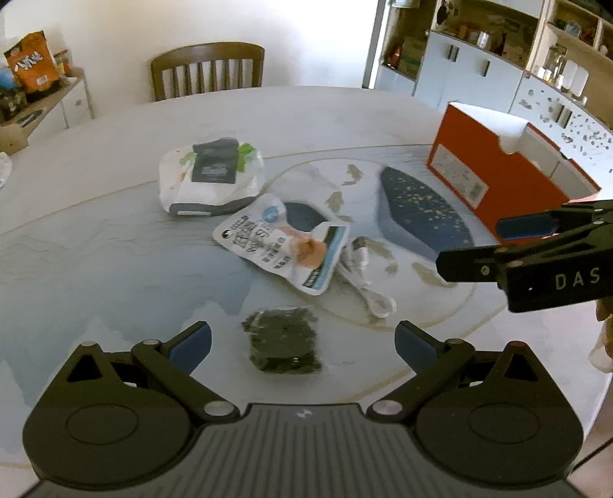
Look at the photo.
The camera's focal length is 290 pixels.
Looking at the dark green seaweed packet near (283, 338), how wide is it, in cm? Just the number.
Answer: 4.0
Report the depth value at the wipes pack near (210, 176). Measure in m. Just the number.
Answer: 0.265
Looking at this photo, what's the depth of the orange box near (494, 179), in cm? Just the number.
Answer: 28.2
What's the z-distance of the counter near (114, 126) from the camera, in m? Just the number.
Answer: 0.396
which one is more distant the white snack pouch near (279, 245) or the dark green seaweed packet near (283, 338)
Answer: white snack pouch
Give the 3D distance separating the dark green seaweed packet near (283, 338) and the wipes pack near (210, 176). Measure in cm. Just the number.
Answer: 17.8
